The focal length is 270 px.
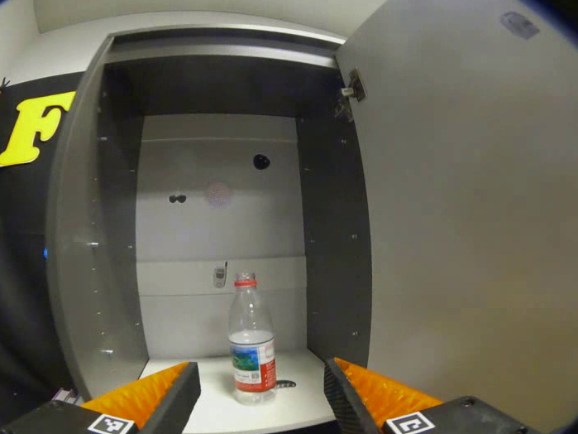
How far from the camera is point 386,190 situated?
0.975 feet

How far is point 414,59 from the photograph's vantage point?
221 millimetres

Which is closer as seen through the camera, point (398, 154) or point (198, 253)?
point (398, 154)

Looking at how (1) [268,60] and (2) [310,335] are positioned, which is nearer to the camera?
(1) [268,60]

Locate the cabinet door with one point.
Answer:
(494, 210)

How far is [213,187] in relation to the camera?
0.54 m

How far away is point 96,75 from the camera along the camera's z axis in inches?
9.15

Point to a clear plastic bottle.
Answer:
[252, 351]

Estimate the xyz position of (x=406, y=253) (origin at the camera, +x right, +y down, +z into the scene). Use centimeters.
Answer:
(12.5, 4.0, 25.8)

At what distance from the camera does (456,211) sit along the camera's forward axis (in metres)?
0.20

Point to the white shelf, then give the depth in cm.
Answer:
(246, 413), 27.5 cm

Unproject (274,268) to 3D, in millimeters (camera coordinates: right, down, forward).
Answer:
(-31, 125, 554)

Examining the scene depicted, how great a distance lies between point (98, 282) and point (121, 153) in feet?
0.84

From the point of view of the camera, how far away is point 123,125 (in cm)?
38.2

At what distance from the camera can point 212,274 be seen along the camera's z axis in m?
0.51

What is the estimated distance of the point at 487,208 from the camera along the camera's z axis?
0.17 m

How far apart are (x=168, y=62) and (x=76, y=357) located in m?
0.46

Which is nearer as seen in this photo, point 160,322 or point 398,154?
point 398,154

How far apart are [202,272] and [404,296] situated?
0.39 meters

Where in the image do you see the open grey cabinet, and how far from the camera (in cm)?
[88, 234], 26.1 cm

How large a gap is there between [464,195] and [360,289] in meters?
0.22
